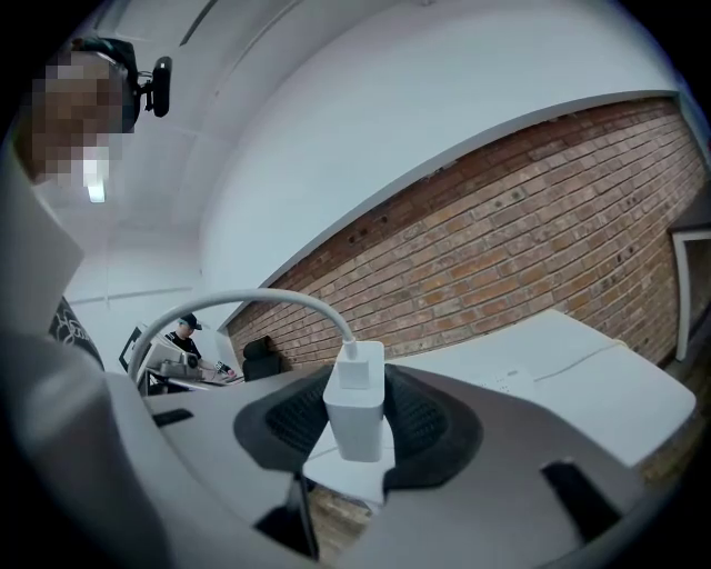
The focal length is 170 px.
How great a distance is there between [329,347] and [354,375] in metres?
0.983

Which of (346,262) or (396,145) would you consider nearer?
(396,145)

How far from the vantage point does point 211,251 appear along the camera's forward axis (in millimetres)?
1714

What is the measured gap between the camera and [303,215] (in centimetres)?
81.5

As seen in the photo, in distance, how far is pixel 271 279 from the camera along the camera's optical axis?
1.083m

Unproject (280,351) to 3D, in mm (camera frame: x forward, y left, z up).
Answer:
(1294, 647, -576)

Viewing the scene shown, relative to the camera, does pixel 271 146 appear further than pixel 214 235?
No

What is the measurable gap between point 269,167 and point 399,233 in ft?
3.382

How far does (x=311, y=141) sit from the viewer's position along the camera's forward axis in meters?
0.755

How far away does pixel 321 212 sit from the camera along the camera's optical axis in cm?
75.6

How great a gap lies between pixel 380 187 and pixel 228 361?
2.697 metres

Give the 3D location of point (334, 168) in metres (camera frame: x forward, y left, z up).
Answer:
(0.695, 0.103, 0.543)

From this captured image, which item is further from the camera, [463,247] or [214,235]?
[214,235]

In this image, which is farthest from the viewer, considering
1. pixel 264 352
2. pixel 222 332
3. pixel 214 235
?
pixel 222 332

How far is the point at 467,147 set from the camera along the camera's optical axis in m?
0.463

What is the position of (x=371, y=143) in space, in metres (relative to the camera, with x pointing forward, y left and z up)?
(0.595, -0.062, 0.599)

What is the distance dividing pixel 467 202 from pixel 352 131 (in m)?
0.609

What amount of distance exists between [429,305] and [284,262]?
79.6cm

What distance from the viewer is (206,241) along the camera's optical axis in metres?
1.868

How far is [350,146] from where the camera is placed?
0.644 meters

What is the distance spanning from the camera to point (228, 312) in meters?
1.538

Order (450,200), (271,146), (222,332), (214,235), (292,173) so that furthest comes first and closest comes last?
(222,332)
(214,235)
(271,146)
(292,173)
(450,200)

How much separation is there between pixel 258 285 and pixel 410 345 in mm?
1063
